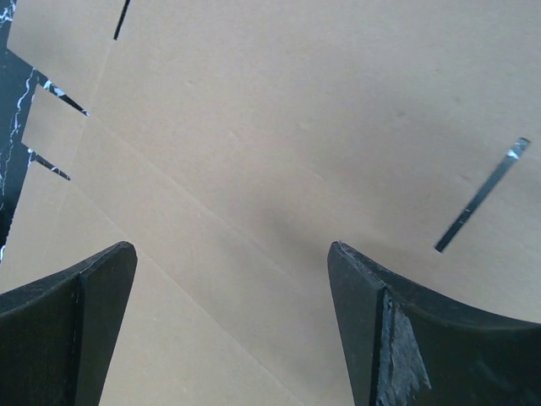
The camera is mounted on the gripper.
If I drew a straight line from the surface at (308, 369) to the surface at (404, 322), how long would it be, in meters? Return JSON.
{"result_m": 0.150}
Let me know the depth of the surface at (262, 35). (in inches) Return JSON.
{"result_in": 8.3}
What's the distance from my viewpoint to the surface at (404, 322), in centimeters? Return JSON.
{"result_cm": 8.1}
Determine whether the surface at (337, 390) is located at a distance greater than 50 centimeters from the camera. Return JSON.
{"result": false}
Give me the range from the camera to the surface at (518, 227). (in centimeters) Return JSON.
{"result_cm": 16.3}
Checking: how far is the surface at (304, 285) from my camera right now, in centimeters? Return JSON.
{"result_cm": 21.0}
